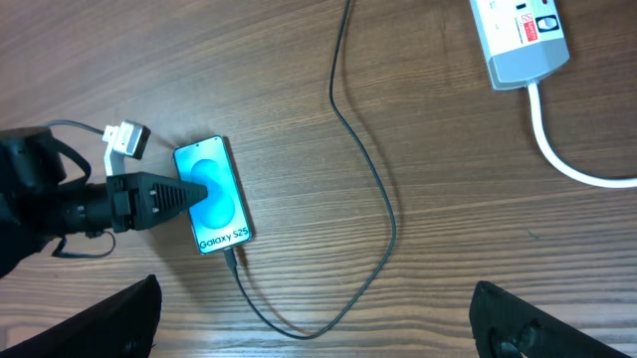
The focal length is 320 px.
<question>If the robot pushed the charger near (519, 24) sideways toward the phone near (222, 232), would it push to the right or left, as seen by the camera? Answer in JSON.</question>
<answer>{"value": "left"}</answer>
<question>Suppose the phone near (222, 232) got nudged directly toward the charger near (519, 24). Would it move to the right or left in the image? Answer in JSON.</question>
<answer>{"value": "right"}</answer>
